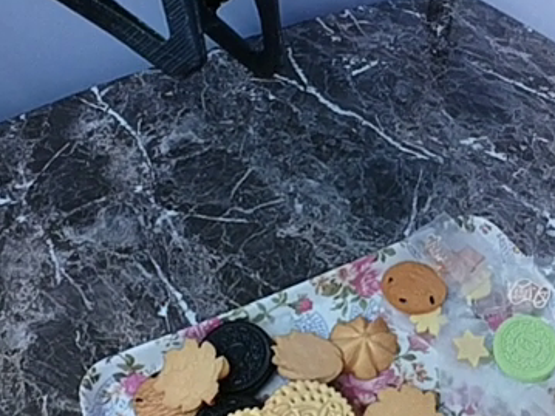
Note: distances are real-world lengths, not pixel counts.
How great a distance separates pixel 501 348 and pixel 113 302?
253 millimetres

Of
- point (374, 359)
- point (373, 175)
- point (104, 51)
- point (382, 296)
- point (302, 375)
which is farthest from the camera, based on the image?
point (104, 51)

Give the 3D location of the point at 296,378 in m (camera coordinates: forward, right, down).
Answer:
(0.273, 0.009, 0.090)

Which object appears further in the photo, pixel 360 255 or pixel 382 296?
pixel 360 255

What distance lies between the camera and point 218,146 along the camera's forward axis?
45.8cm

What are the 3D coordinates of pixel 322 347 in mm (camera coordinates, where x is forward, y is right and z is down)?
(298, 25, 80)

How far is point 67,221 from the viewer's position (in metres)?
0.404

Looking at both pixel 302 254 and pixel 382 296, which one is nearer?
pixel 382 296

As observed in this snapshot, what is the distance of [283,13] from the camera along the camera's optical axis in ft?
2.160

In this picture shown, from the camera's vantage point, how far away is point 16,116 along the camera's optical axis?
51.5 cm

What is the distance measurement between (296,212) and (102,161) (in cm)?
18.4

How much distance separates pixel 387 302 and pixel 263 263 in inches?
3.53

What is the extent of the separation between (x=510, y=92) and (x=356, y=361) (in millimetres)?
346

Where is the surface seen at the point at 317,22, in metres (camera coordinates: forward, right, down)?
(0.615, 0.048, -0.225)

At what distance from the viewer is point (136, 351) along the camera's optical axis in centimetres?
30.3

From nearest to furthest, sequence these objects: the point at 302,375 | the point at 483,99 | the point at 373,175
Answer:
the point at 302,375, the point at 373,175, the point at 483,99

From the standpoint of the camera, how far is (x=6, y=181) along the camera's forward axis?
0.443 metres

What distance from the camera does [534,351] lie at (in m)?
0.287

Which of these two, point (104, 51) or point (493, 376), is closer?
point (493, 376)

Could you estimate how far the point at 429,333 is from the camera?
30.9 cm

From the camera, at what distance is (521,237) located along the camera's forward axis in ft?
1.195

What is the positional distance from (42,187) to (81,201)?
4.7 cm
